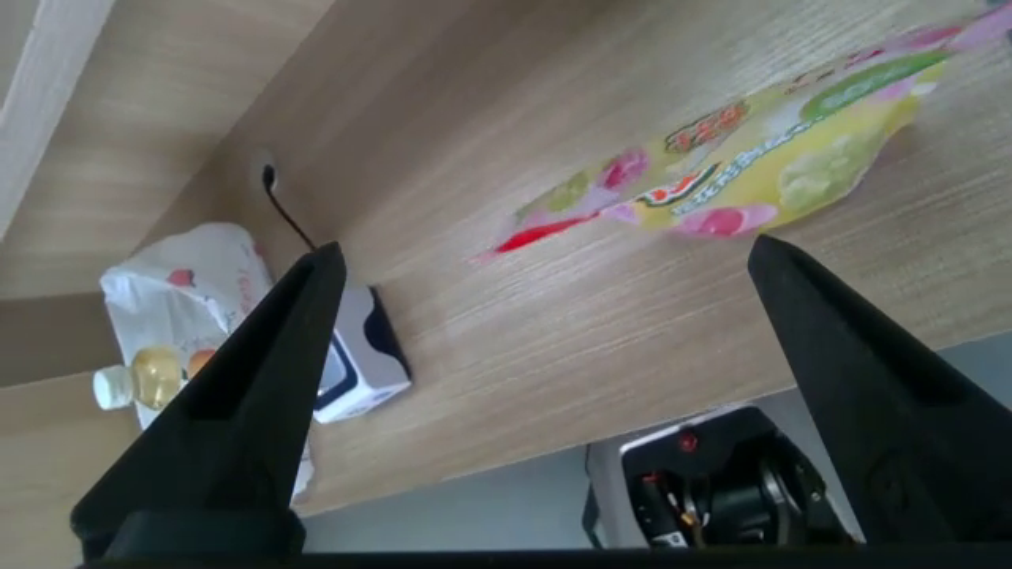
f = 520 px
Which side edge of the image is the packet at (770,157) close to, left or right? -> right
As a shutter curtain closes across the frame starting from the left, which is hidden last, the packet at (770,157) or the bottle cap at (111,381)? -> the packet
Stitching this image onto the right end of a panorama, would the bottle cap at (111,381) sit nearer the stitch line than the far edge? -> yes
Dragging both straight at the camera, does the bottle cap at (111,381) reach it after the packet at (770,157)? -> yes
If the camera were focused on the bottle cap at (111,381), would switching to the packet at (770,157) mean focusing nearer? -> yes
